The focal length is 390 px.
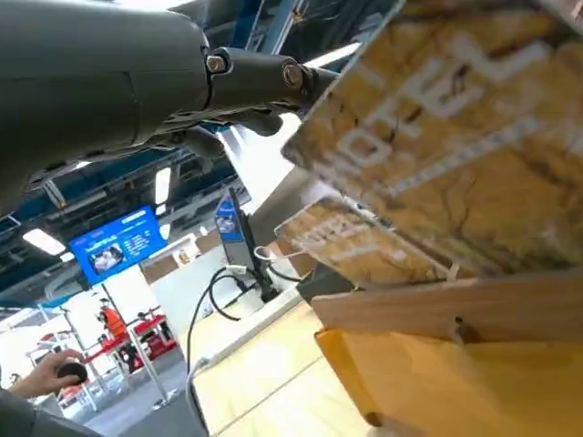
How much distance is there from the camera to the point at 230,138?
4924 mm

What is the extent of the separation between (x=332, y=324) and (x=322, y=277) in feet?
0.95

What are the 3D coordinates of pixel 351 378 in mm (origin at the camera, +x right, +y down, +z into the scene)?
(30, 80, 197)

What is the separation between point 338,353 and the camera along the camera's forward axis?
0.637 ft

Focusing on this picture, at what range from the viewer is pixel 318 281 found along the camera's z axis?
48.7 centimetres

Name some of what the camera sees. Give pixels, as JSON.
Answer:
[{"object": "gold card printed HOTEL", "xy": [494, 137]}]

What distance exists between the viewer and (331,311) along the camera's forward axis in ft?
0.61

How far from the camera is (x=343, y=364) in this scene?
0.20 meters

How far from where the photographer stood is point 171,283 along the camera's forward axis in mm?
1579

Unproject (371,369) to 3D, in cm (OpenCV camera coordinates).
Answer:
(3.6, 6.9, 18.0)

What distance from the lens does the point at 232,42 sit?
12.148ft

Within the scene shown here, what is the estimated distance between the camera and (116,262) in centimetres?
579.1
